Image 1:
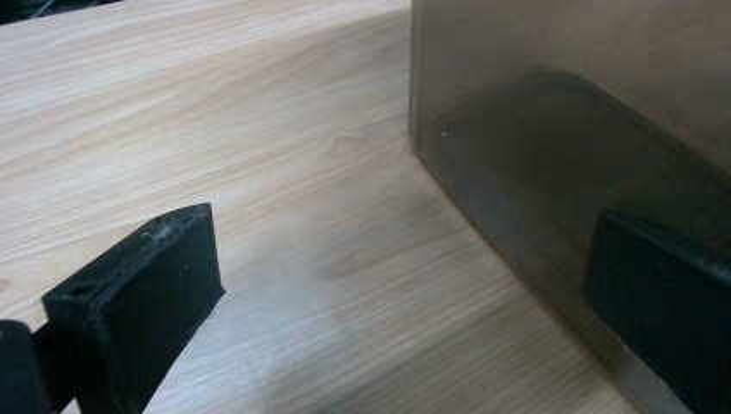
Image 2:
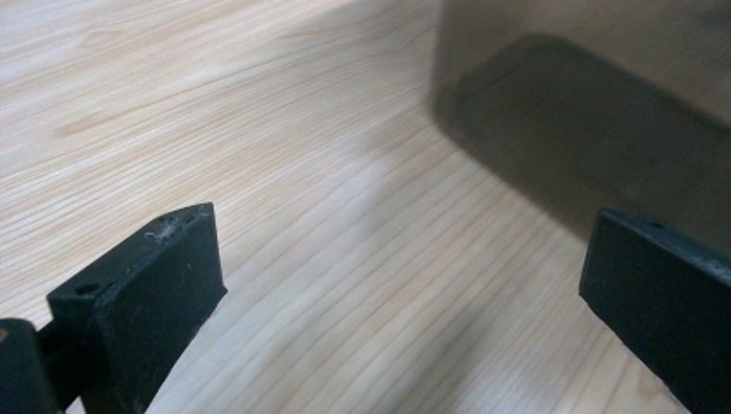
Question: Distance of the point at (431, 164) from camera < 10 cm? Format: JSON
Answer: {"answer": false}

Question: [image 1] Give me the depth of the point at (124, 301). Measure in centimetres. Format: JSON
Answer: {"answer_cm": 5.9}

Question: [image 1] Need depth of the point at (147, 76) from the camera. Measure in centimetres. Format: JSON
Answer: {"answer_cm": 21.4}

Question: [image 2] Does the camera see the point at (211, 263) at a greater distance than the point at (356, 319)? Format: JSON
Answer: {"answer": false}

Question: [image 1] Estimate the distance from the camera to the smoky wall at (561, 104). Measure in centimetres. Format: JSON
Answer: {"answer_cm": 8.6}

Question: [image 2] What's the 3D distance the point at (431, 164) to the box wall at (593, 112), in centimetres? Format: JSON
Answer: {"answer_cm": 10.0}

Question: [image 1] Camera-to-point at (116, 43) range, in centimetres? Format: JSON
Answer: {"answer_cm": 23.2}

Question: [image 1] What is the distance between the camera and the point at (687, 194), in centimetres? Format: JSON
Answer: {"answer_cm": 7.1}

